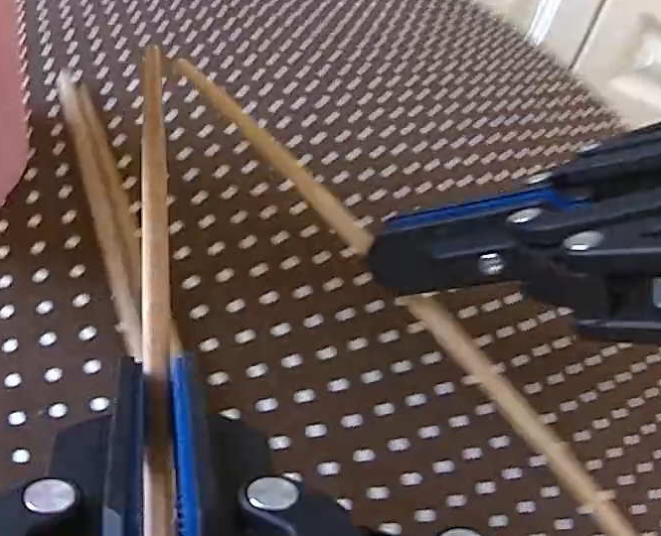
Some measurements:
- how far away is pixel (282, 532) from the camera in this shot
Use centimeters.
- 7.8 cm
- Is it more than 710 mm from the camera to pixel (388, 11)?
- nope
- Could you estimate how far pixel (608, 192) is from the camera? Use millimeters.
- 158 mm
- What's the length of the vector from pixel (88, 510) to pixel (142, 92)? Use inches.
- 8.3 in
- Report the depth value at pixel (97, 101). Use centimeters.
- 23.7 cm
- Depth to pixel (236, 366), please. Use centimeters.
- 18.3 cm
